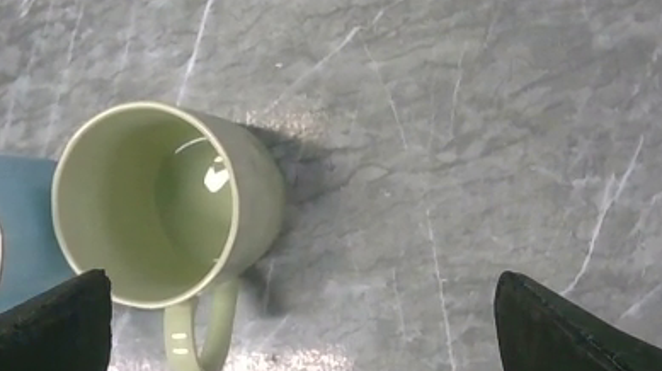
**To remove the handle seen at [194, 366] from the shot by discarding one half, right or left, which half goes?**
left

**A crop window starts centred on the image; to move it farther from the green mug seen at [167, 193], should it slide left or right?**
right

